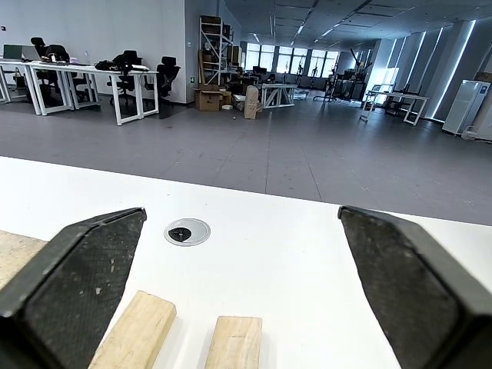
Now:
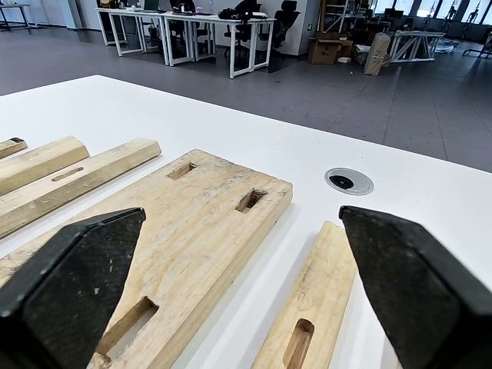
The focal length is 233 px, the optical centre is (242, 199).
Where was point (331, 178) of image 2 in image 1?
[170, 232]
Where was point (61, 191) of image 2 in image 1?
out of view
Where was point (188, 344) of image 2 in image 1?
out of view
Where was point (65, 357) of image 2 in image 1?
on the gripper
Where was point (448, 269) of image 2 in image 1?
on the gripper
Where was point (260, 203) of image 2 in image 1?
hidden
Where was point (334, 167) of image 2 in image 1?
[177, 220]
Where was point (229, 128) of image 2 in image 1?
[68, 193]
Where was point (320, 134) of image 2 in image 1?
[171, 186]
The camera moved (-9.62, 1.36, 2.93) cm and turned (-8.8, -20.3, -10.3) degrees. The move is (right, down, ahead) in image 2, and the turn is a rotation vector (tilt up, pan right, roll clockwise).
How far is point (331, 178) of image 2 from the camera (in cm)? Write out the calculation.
Same point in image 1: (170, 232)
Lens distortion: small
With the camera's turn undone = (170, 232) rotated by (8.8, 20.3, 10.3) degrees = (253, 190)
Shift in x = 253 - 331 = -78 px
Pixels from centre = 253 - 242 = 11 px
Depth = (focal length * move right - pixels from centre * move ahead) / shift = (233 * (-9.62) - 11 * 2.93) / (-78) = (-2241.46 - 32.23) / (-78) = -2273.69 / (-78) = 29.1 cm
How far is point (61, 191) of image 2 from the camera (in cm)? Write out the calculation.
Same point in image 1: out of view, so can't triangulate
Estimated depth ≈ 23.4 cm
